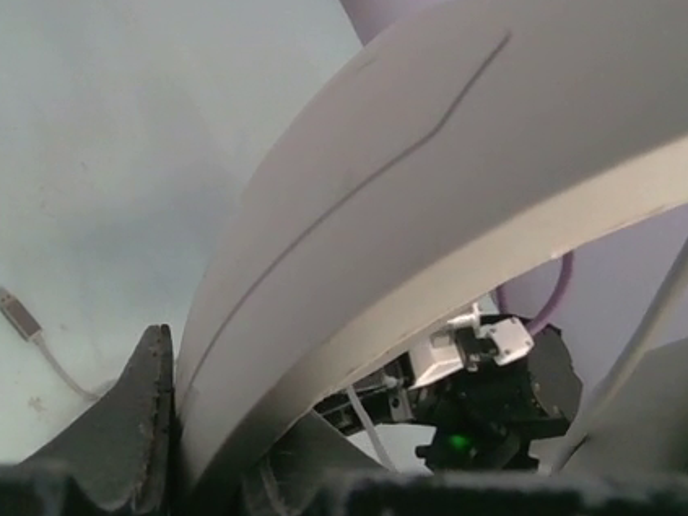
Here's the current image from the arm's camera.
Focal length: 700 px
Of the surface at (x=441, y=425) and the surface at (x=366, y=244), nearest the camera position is the surface at (x=366, y=244).
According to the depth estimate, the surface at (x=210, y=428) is 81 millimeters from the camera.
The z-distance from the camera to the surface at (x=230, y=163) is 769 millimeters.
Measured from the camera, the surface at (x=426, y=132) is 76 millimeters away.
